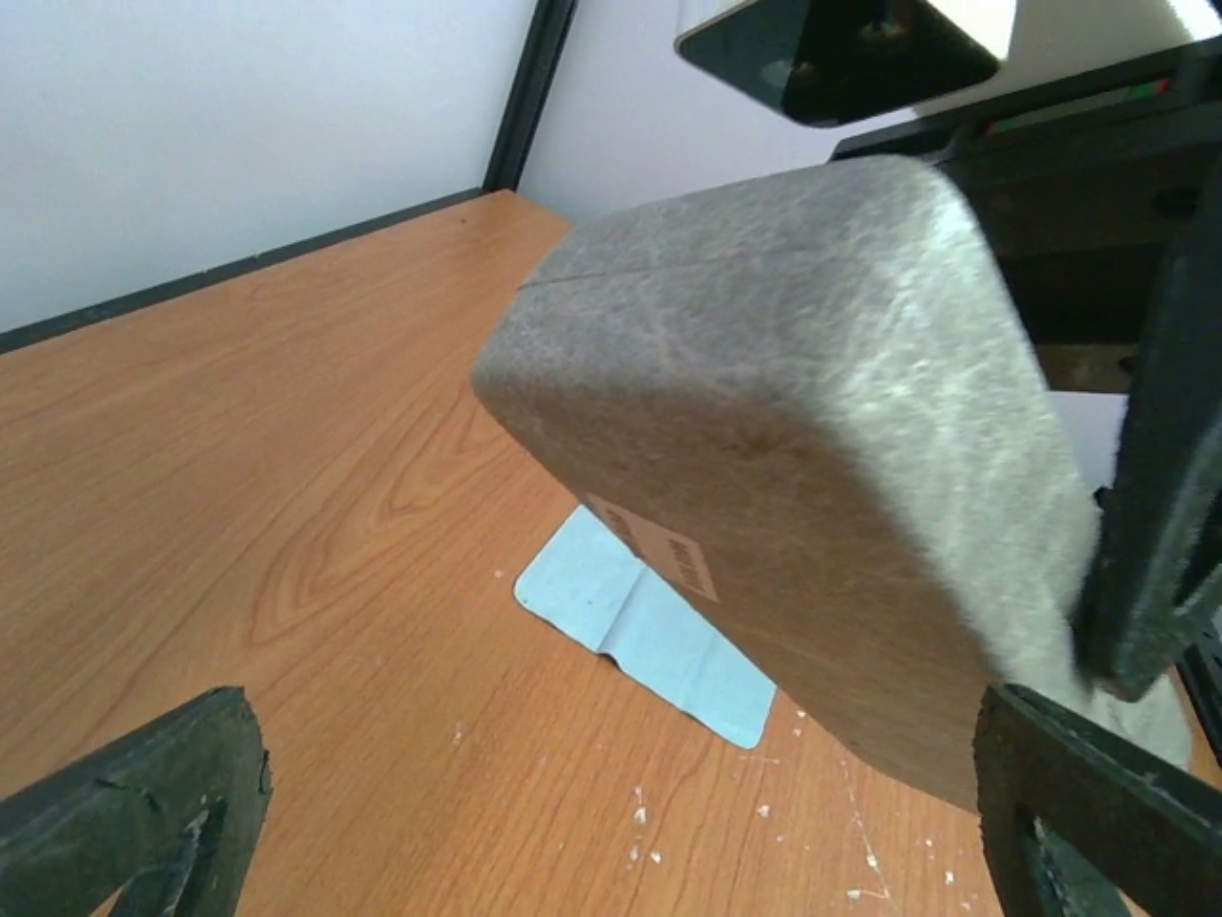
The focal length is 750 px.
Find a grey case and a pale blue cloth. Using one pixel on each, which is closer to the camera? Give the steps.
Grey case: pixel (778, 373), depth ≈ 6.6 cm
Pale blue cloth: pixel (587, 587), depth ≈ 38.5 cm
Compare the depths: 6.6 < 38.5
Answer: grey case
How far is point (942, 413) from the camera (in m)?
0.07
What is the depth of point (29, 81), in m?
0.34
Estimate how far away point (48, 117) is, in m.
0.36
